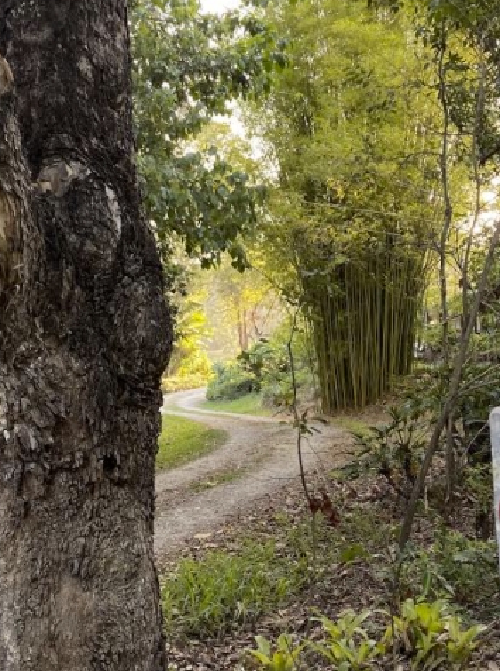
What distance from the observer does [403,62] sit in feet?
35.2

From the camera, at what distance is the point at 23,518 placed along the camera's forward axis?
265 centimetres

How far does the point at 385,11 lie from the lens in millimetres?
11167

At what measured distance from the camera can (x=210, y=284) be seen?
28.5 metres

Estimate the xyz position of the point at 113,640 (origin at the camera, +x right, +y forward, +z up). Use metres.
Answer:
(-0.41, 2.73, -0.91)

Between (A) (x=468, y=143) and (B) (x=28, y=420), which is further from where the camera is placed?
(A) (x=468, y=143)

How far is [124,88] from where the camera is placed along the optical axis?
2950 millimetres

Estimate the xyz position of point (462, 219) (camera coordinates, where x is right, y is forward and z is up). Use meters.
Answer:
(1.82, 8.08, 0.99)

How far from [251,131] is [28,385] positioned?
11.8 meters

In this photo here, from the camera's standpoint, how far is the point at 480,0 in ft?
16.6

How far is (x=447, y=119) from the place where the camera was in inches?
187

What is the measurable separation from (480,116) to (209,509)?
436cm

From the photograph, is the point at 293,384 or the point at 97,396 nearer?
the point at 97,396

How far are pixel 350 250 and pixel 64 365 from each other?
9.65m

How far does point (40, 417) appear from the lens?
2.64 metres

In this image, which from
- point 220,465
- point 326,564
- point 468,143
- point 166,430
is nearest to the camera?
point 326,564

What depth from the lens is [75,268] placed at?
2.69 meters

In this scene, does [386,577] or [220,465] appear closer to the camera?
[386,577]

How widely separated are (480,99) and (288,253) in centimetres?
784

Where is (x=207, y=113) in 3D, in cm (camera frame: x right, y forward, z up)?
(-41, 895, 210)

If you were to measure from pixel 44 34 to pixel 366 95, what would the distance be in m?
7.99

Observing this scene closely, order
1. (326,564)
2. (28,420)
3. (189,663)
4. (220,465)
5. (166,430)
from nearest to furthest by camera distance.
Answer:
(28,420)
(189,663)
(326,564)
(220,465)
(166,430)

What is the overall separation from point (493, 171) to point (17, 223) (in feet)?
13.7
